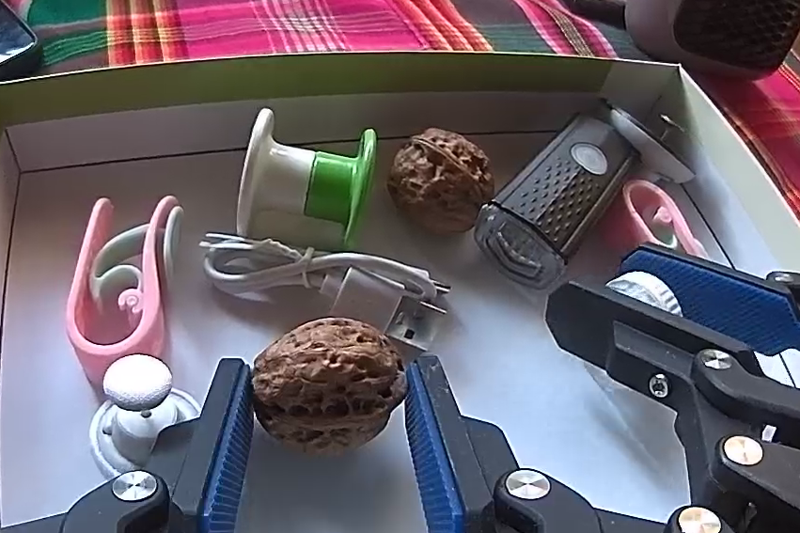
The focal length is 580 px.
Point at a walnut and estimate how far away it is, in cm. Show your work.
Position in the image: (330, 384)
Opposite edges: (261, 423), (395, 350)
Size in pixels = sqrt((395 - 261)^2 + (423 - 350)^2) = 153 px
Real size: about 3.0 cm
Distance from the camera = focal length * real size / size in pixels = 580 * 3.0 / 153 = 11.4 cm
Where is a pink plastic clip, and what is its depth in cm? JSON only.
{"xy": [117, 303], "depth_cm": 12.5}
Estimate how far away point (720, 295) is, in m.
0.125
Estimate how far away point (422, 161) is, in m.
0.155
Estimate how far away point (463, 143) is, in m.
0.158
